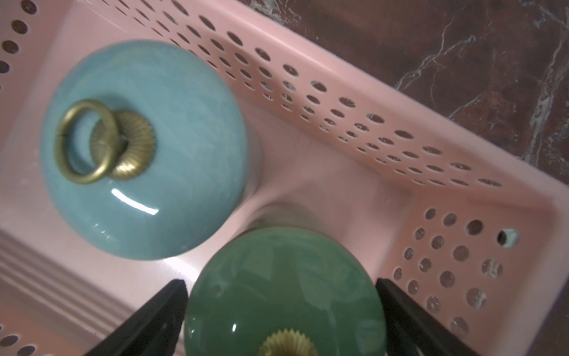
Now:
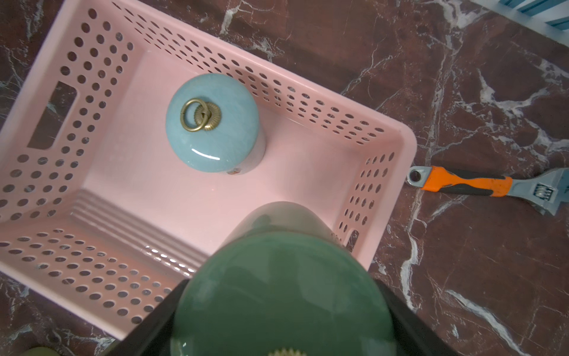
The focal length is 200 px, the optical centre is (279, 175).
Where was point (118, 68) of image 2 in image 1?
[18, 23]
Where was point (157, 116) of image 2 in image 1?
hidden
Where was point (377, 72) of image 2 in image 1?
[449, 63]
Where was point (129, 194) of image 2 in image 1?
[47, 229]
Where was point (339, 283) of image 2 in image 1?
moved
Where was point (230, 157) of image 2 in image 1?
[179, 236]
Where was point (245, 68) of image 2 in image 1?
[228, 35]
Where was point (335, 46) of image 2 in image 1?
[384, 13]
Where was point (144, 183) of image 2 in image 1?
hidden
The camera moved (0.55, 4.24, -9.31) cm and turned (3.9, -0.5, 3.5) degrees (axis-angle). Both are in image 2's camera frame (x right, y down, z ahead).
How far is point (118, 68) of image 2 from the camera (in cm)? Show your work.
Match in image 1: (18, 23)
Lens distortion: small, but non-square pixels can throw off triangulation
Depth ≈ 24.2 cm
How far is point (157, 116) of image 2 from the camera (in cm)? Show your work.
Match in image 1: hidden, so can't triangulate
Depth ≈ 25.9 cm
